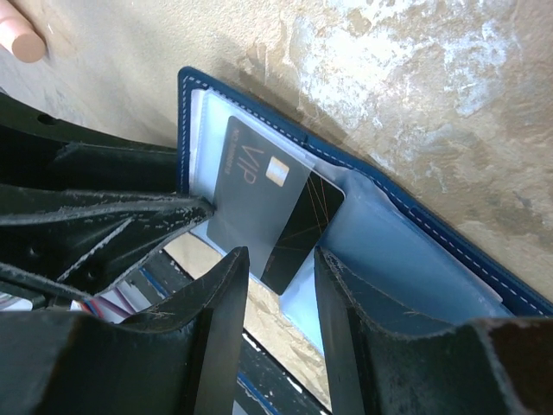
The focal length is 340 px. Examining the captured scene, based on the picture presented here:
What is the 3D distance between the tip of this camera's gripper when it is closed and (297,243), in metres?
0.009

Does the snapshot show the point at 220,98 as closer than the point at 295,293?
Yes

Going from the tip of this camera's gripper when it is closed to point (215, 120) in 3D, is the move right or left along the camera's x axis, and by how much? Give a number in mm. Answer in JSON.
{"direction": "left", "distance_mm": 26}

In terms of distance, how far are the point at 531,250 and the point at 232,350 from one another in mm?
92

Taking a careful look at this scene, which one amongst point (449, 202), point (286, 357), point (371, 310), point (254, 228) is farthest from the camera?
point (286, 357)

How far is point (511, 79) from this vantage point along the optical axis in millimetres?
81

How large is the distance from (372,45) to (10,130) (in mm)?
159

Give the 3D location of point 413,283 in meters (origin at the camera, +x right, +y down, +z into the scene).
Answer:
(0.045, 0.024, 0.117)

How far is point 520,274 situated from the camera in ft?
0.327

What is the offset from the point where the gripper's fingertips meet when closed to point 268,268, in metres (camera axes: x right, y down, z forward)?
(-0.006, 0.010, 0.023)

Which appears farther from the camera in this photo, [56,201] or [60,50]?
[60,50]

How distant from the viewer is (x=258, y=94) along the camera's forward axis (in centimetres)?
14.1

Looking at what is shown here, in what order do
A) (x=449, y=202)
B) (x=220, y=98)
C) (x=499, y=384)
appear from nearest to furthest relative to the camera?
(x=499, y=384) → (x=449, y=202) → (x=220, y=98)

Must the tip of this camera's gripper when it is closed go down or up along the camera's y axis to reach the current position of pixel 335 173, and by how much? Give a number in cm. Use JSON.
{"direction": "up", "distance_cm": 3.2}

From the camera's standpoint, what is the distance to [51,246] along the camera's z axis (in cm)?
15.3

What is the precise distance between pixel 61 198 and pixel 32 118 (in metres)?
0.052

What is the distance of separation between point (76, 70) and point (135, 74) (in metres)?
0.096

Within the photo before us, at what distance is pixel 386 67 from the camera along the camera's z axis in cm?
10.0

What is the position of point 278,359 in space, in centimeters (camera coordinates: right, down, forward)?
(-0.3, 10.2, 23.6)

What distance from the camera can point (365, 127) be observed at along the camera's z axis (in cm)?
11.4

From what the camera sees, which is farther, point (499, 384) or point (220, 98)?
point (220, 98)

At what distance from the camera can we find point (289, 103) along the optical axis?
0.430 ft

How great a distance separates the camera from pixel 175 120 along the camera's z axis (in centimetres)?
19.3

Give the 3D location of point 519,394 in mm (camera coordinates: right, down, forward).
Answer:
(20, 16, 29)

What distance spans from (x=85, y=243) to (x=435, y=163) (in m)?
0.149

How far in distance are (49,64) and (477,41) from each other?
13.50 inches

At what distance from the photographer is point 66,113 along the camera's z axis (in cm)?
32.3
